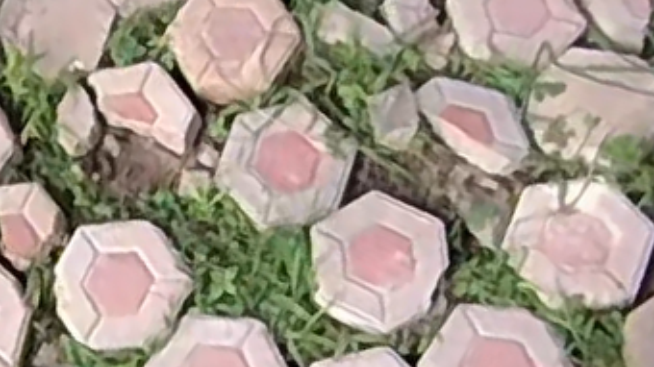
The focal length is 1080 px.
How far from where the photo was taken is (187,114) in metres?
1.715

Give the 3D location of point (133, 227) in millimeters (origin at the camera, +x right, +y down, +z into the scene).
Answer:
(-293, 67, 1617)

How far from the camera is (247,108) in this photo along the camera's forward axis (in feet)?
5.646

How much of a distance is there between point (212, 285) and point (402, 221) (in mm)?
303

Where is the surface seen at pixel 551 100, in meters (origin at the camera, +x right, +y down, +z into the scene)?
(0.346, -0.128, 1.733)

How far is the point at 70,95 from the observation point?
171.3cm

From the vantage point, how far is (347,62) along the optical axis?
5.727 ft

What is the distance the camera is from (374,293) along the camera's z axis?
1.598m

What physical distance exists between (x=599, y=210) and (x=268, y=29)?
1.912 ft

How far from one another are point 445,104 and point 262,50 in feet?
0.996

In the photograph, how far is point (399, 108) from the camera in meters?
1.733

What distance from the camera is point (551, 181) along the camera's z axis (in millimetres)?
1692

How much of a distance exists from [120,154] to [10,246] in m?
0.236

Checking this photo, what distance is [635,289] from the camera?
160.8cm

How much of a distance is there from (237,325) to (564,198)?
52.8cm

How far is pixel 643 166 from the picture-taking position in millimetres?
1636

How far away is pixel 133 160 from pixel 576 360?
739 millimetres

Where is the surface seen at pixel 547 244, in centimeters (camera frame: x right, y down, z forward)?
(32.4, 9.2, 164.3)

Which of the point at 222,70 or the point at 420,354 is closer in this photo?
the point at 420,354
